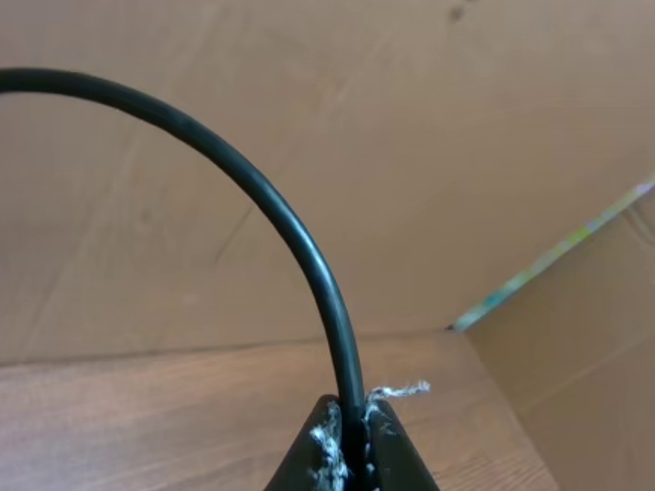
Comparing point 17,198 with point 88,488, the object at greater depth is point 88,488.
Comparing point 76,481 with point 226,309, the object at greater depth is point 226,309.
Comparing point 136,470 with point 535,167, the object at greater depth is point 535,167.
